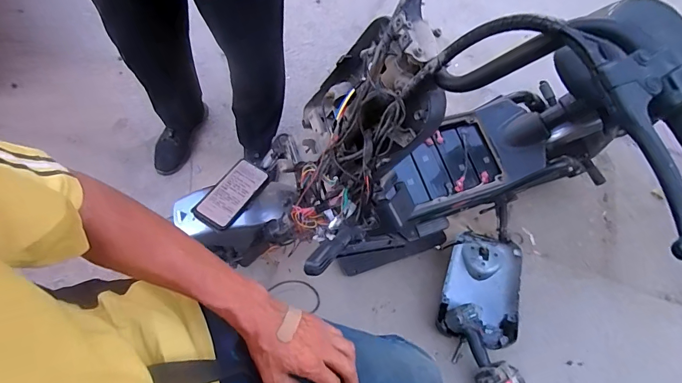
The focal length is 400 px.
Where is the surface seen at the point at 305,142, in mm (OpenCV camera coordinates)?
(-61, -85, 681)

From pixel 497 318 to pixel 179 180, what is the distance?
1005 mm

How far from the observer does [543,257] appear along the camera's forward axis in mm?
1231

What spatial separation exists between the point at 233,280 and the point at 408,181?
61.3cm

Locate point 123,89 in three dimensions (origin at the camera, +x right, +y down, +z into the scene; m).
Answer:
(-0.743, -0.348, 1.349)

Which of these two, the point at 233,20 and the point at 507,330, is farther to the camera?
the point at 507,330

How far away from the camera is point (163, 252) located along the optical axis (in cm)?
42.4

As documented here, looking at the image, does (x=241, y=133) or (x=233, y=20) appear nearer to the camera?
(x=233, y=20)

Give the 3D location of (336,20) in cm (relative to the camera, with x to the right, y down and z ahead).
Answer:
(-1.8, -71.4, 164.7)

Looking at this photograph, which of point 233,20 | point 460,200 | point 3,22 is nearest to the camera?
point 233,20

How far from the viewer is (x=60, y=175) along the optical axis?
37.3 cm

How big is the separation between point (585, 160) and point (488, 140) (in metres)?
0.366

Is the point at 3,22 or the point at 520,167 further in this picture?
the point at 3,22

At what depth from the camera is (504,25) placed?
0.376 m

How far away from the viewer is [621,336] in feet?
3.648

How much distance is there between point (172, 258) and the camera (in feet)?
1.402

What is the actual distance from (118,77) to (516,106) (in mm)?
1280

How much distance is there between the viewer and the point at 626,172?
1.390 metres

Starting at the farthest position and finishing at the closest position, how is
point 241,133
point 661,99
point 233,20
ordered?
point 241,133, point 233,20, point 661,99

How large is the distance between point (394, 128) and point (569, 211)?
1.045 metres

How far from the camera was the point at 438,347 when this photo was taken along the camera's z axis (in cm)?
108.2

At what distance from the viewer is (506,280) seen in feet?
3.588

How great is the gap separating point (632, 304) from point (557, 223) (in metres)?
0.302
